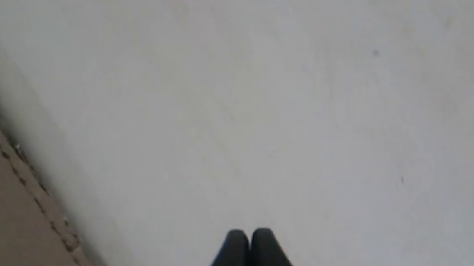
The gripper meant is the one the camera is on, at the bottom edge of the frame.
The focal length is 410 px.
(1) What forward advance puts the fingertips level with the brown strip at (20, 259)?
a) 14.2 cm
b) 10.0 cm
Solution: b
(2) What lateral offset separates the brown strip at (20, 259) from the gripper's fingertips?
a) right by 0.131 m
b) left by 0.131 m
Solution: b
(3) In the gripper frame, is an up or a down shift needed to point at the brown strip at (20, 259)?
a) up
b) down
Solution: b
